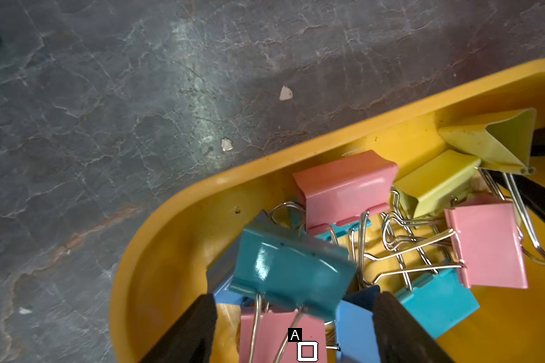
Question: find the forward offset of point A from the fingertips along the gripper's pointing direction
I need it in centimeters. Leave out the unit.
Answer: 1.0

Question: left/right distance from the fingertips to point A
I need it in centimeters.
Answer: right 0.7

